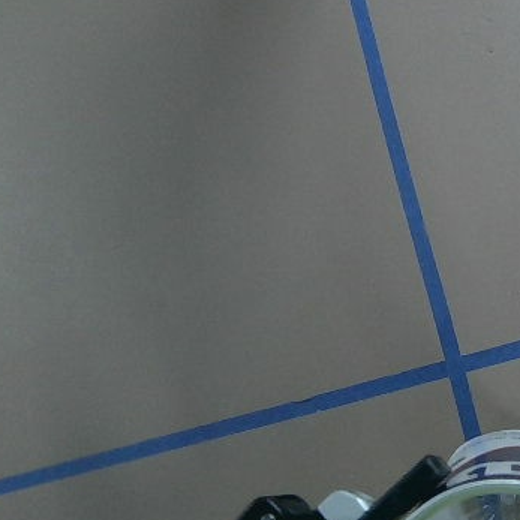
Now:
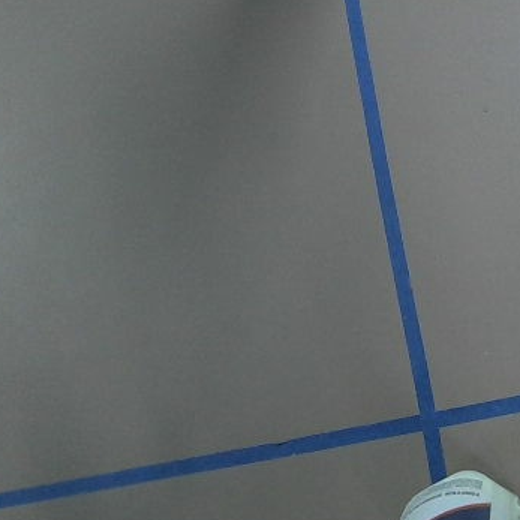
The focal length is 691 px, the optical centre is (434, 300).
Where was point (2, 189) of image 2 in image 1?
[2, 168]
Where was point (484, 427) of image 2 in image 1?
[512, 369]
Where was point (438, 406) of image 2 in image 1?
[463, 351]
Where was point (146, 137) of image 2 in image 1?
[145, 103]
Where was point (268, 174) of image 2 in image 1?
[273, 131]
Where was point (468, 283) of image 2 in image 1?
[485, 225]
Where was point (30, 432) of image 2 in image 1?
[47, 409]
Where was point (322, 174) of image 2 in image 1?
[328, 126]
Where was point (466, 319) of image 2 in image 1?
[486, 261]
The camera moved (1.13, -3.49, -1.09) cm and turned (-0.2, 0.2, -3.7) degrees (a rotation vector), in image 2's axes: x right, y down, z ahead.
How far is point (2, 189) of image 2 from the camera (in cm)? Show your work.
Match in image 1: (2, 168)
Lens distortion: small
With the camera's turn undone = (2, 168) rotated by (0.2, -0.2, 3.7) degrees = (8, 137)
Disparity in y = 137 - 189 = -52 px
Pixels from centre = 137 - 300 = -163 px
Depth = (focal length · move down - pixels from centre · move ahead) / disparity = (691 · (-3.49) - (-163) · (-1.09)) / (-52) = (-2411.59 - 177.67) / (-52) = -2589.26 / (-52) = 49.8 cm
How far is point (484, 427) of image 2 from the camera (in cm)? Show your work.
Match in image 1: (512, 369)
Lens distortion: small
With the camera's turn undone = (512, 369) rotated by (0.2, -0.2, 3.7) degrees = (505, 371)
Disparity in y = 371 - 427 = -56 px
Pixels from centre = 371 - 300 = 71 px
Depth = (focal length · move down - pixels from centre · move ahead) / disparity = (691 · (-3.49) - 71 · (-1.09)) / (-56) = (-2411.59 - (-77.39)) / (-56) = -2334.2 / (-56) = 41.7 cm
